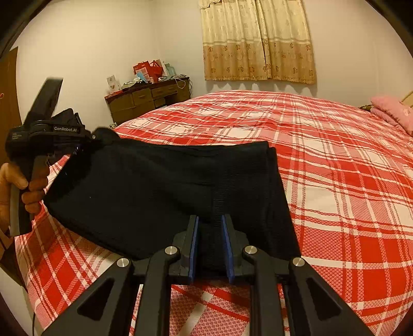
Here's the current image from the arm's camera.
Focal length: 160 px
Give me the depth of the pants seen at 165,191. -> Roughly 149 mm.
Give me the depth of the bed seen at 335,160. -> Roughly 211 mm.
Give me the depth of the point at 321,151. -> Roughly 239 mm.
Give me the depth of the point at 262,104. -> Roughly 577 mm.
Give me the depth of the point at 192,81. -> Roughly 2185 mm.
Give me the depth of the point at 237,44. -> Roughly 1514 mm.
